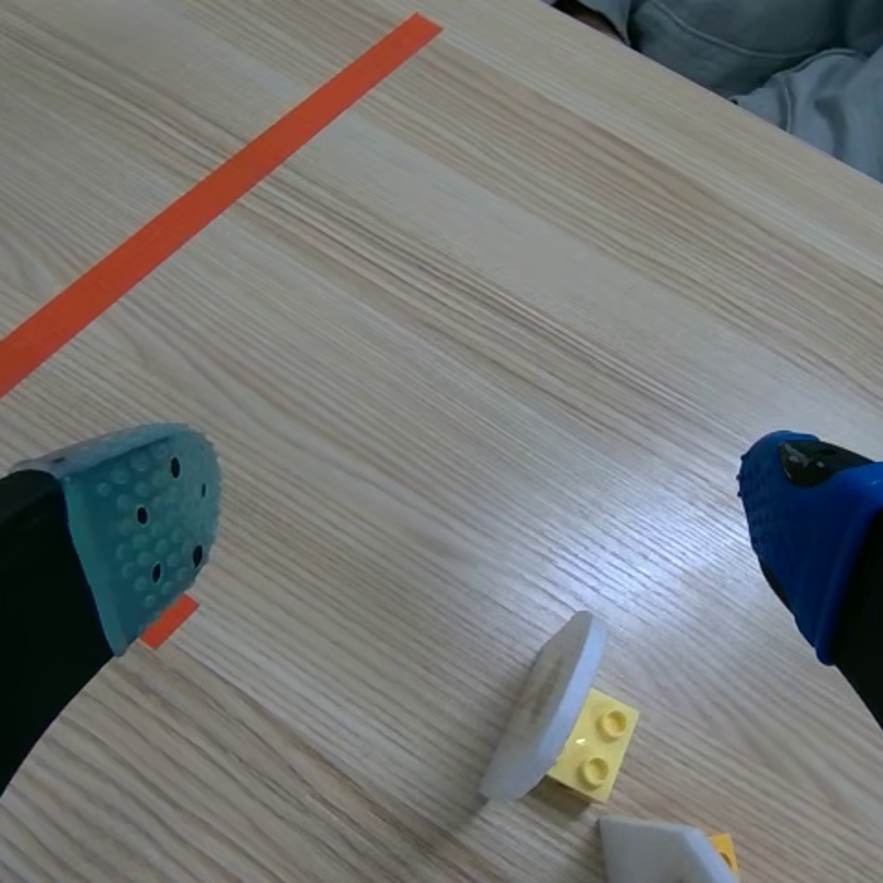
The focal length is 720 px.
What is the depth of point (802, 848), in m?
0.26
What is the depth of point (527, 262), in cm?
34.7
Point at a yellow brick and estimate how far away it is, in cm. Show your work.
Position in the image: (589, 745)
Edges: (574, 791), (621, 701)
Apparent size = √((621 - 574)² + (791 - 701)²) = 102 px
True size ≈ 3.2 cm
Depth = focal length · true size / apparent size = 720 · 3.2 / 102 = 22.6 cm
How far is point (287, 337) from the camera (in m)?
0.31
